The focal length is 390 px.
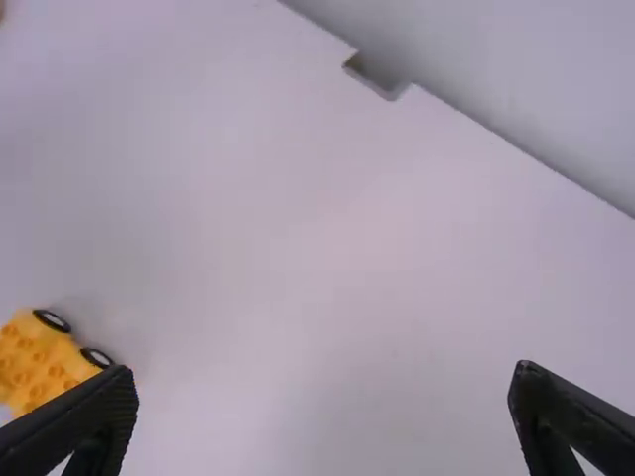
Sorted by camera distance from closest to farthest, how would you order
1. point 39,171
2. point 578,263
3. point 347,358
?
point 347,358
point 578,263
point 39,171

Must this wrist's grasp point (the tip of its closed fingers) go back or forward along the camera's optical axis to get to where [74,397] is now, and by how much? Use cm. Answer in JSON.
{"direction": "back", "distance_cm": 2.0}

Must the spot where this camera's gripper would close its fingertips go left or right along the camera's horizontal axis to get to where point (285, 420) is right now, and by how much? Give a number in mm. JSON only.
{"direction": "left", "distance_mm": 24}

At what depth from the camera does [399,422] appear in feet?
0.868

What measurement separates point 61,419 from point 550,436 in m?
0.096

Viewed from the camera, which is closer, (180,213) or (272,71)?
(180,213)

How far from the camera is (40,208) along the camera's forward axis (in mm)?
329

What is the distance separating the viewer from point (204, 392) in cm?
27.4

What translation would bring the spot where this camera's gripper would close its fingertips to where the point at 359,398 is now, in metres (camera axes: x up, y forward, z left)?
(-0.074, 0.176, -0.028)

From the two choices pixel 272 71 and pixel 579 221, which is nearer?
pixel 579 221

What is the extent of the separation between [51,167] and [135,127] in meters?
0.081

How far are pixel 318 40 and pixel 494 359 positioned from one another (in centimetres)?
33.9

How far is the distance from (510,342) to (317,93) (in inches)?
10.68

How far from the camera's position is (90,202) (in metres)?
0.331

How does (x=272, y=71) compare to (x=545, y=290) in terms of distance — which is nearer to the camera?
(x=545, y=290)

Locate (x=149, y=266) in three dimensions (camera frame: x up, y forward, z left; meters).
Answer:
(-0.019, 0.309, 0.135)

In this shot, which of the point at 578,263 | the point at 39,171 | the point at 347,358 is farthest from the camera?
the point at 39,171

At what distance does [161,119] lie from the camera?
1.185 feet

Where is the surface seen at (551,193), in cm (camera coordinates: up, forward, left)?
(4.1, 32.7, -19.7)

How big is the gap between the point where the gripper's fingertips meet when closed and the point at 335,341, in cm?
19.4

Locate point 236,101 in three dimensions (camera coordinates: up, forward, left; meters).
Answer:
(0.134, 0.368, 0.078)

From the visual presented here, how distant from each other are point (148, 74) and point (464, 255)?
0.342 m

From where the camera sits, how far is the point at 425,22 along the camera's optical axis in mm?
339

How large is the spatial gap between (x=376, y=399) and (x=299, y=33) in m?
0.355

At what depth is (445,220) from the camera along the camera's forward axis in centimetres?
31.9

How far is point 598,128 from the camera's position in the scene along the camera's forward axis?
0.301 meters

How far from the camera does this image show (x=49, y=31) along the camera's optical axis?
405 millimetres
